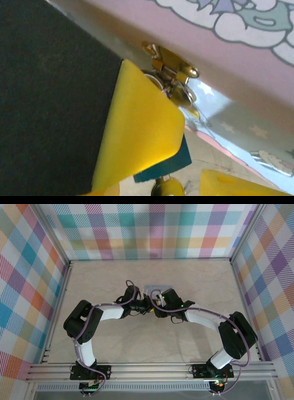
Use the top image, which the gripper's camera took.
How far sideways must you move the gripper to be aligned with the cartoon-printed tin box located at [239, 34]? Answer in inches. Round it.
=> Roughly 1 in right.
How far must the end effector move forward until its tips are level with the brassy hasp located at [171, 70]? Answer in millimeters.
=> That'd be 13 mm.
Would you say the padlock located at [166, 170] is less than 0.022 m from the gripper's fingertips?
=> Yes
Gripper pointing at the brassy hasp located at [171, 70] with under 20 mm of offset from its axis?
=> No
